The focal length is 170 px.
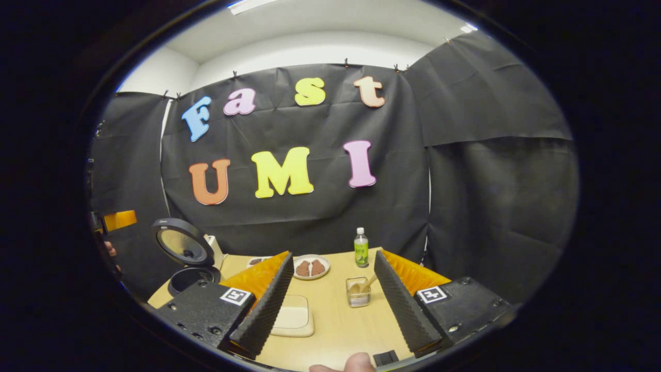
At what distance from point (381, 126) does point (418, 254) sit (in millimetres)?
1047

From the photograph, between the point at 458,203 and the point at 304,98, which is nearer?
the point at 458,203

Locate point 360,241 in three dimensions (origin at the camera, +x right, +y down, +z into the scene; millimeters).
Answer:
(124, 252, 668)

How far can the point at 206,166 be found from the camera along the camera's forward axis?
80.7 cm

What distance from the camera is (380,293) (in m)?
0.471

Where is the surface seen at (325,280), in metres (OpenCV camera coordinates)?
(-0.024, 0.437, 0.606)

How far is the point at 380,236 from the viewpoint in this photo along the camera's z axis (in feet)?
3.256

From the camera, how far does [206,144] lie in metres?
0.789

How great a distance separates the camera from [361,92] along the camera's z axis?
3.136ft

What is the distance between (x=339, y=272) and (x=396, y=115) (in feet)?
3.686

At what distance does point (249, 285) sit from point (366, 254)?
26.97 inches

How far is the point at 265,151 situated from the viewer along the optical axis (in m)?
0.921

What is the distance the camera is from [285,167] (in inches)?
37.44

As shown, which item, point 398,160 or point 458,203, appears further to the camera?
point 398,160

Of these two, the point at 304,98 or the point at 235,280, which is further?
the point at 304,98

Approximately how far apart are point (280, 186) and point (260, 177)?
14.2 cm

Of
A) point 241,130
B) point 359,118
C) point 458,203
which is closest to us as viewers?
point 458,203

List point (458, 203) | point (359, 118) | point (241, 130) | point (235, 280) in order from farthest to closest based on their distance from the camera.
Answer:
1. point (359, 118)
2. point (241, 130)
3. point (458, 203)
4. point (235, 280)

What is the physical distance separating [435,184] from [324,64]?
126.4cm

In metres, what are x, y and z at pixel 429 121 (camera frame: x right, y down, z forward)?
(0.661, -0.515, 0.877)

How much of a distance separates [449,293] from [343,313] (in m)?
0.524

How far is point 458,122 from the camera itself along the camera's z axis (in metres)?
0.643

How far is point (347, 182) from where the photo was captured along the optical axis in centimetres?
97.6
